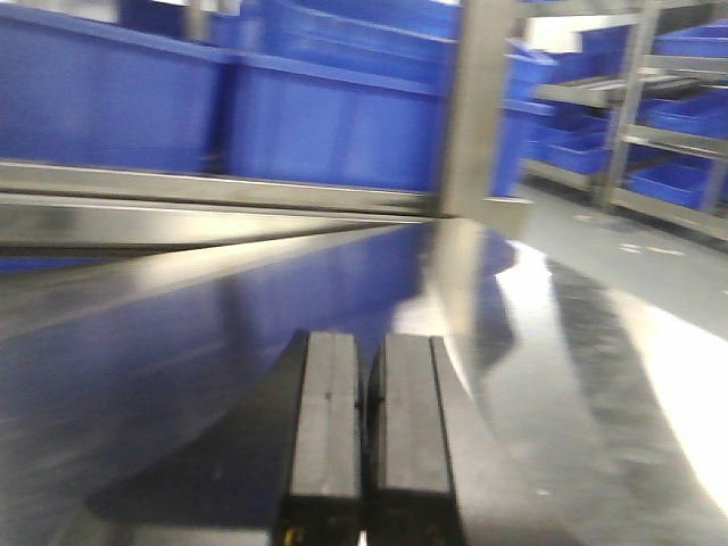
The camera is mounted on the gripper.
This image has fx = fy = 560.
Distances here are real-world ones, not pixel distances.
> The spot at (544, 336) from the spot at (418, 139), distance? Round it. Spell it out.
Thirty-nine centimetres
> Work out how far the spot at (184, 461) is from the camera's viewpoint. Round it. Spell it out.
Seven centimetres
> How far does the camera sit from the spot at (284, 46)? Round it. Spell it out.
Seventy centimetres
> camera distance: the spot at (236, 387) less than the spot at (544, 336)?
Yes
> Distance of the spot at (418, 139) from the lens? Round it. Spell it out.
Seventy-six centimetres
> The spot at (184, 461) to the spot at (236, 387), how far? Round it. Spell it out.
Twenty-nine centimetres
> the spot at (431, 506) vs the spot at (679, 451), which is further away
The spot at (679, 451)
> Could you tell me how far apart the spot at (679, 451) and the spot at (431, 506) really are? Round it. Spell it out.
Thirty-two centimetres
